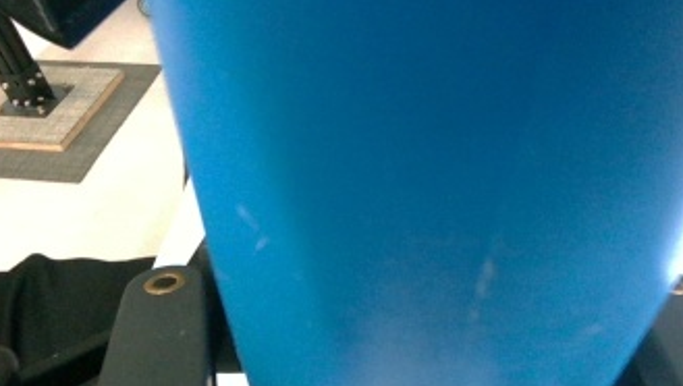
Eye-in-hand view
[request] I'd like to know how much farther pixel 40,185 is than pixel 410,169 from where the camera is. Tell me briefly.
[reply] 1094 millimeters.
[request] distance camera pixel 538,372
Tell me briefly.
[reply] Close to 64 millimeters.
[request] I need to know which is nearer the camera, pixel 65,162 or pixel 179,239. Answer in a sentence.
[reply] The closer one is pixel 179,239.
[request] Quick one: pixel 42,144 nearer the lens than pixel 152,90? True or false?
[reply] True.
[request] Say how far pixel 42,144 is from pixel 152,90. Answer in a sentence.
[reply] My estimate is 357 millimeters.
